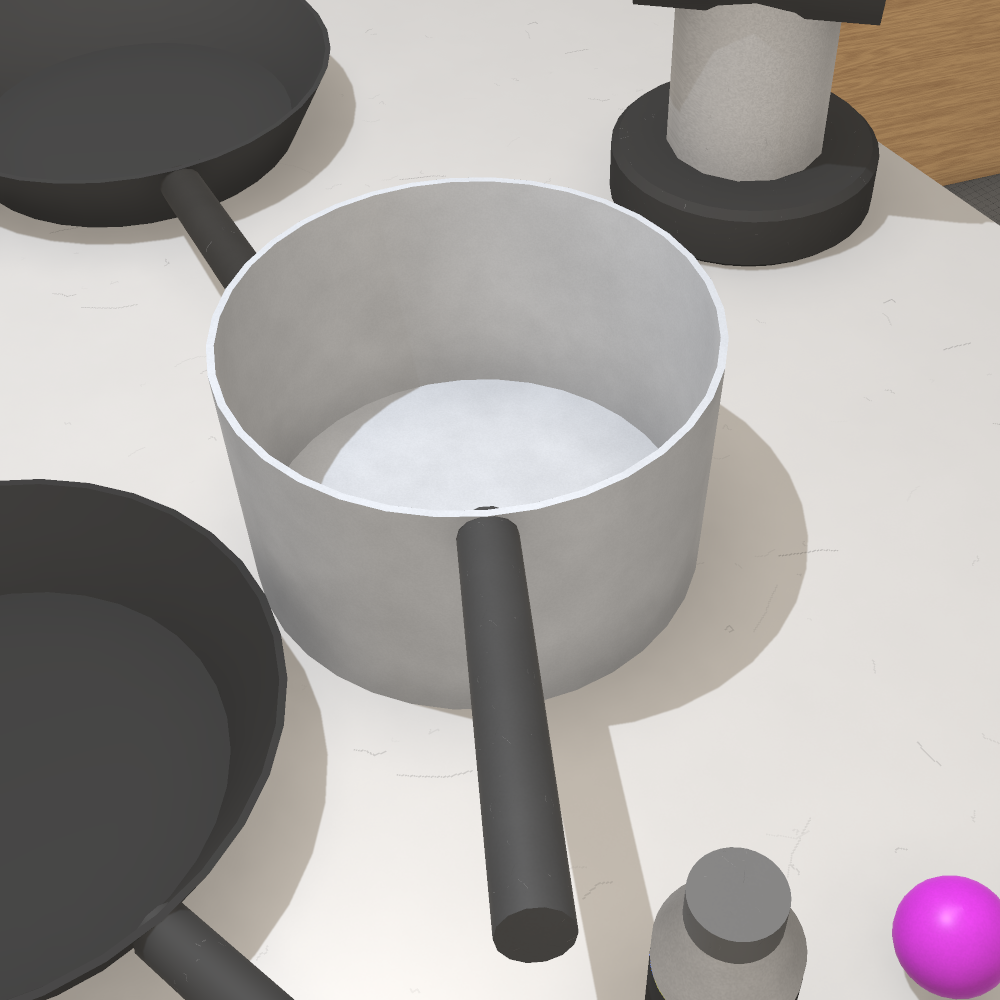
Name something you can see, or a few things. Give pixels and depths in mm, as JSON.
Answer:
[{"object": "pot", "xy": [472, 409], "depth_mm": 710}, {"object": "bottle", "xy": [728, 933], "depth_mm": 421}]

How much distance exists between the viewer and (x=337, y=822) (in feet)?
1.844

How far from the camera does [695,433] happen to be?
54.5 cm

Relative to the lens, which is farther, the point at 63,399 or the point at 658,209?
the point at 658,209

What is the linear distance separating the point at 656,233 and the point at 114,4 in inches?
19.19

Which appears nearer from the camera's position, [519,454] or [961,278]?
[519,454]

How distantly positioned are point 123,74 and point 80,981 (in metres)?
0.600

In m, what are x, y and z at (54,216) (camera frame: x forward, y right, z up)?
(0.816, -0.241, 0.154)

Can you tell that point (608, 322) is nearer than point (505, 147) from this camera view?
Yes

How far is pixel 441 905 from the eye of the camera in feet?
1.764

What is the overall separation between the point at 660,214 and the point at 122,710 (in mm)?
376

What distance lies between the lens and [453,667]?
575 mm

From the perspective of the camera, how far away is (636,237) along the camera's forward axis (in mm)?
631

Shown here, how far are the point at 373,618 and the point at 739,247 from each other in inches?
12.65

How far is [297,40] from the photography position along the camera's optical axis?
90.1 cm

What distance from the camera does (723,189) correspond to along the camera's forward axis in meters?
0.774

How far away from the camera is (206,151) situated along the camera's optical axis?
0.865 metres

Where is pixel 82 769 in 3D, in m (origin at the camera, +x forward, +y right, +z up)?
(0.576, -0.160, -0.103)
